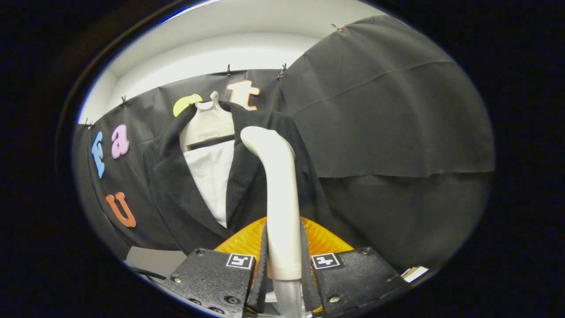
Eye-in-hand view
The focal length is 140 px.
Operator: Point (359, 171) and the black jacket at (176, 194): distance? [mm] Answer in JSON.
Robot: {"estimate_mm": 570}
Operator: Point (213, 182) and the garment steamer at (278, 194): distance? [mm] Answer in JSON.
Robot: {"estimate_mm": 192}
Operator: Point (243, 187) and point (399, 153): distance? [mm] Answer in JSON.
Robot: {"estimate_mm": 447}
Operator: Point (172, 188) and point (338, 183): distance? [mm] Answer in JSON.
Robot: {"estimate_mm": 627}
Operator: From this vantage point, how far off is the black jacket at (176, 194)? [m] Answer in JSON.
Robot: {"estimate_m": 0.201}
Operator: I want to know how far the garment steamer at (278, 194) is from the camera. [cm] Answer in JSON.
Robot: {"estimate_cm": 12.0}
